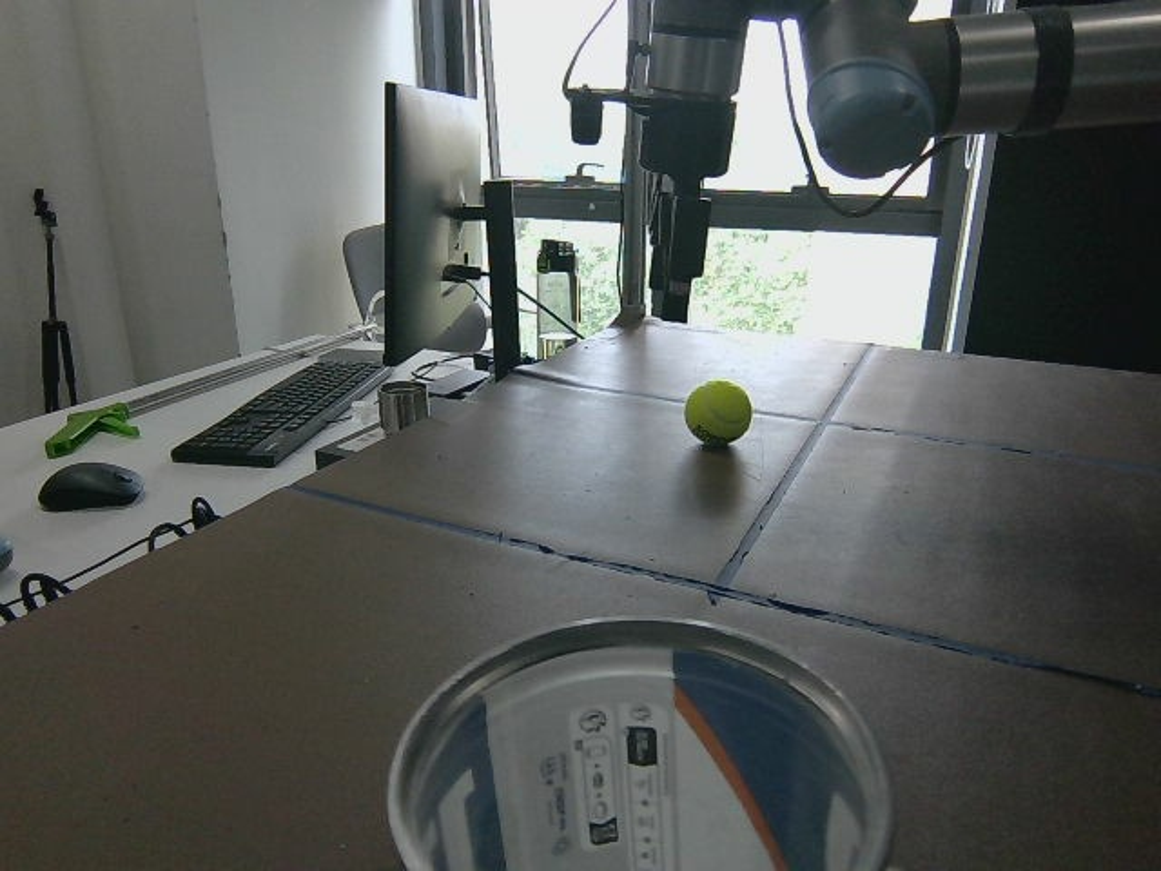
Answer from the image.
**Question:** Camera distance of the ball at [719, 412]?
**Answer:** 83.3cm

**Question:** How wide is the ball at [719, 412] where the fingers would close on it?
**Answer:** 6.6cm

